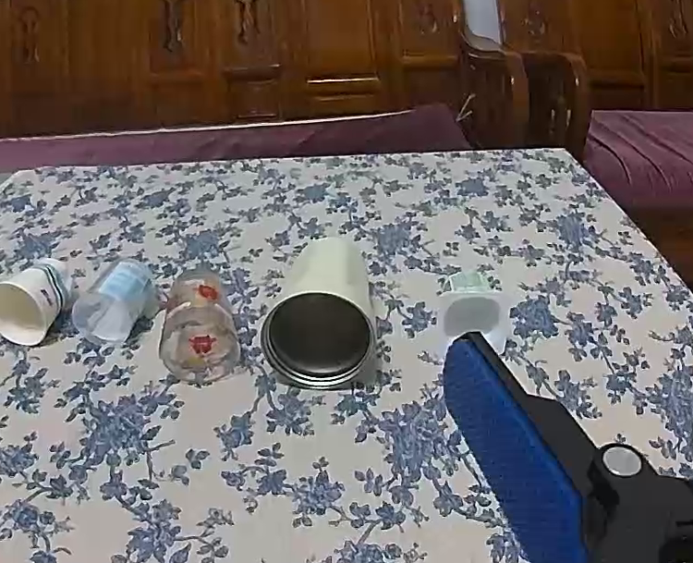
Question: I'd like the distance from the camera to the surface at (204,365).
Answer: about 48.5 centimetres

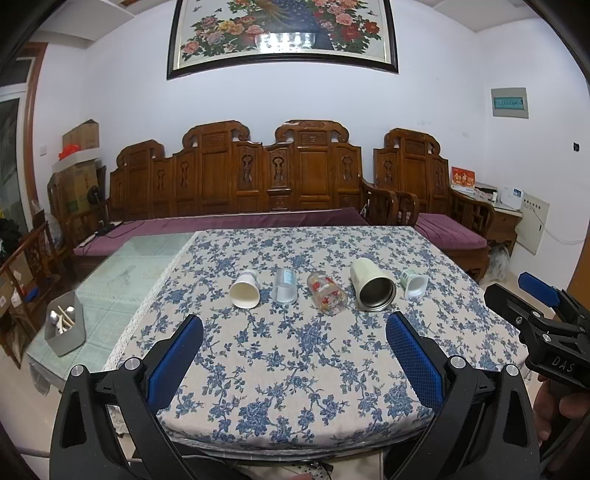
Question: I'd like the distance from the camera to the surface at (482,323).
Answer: about 40.0 centimetres

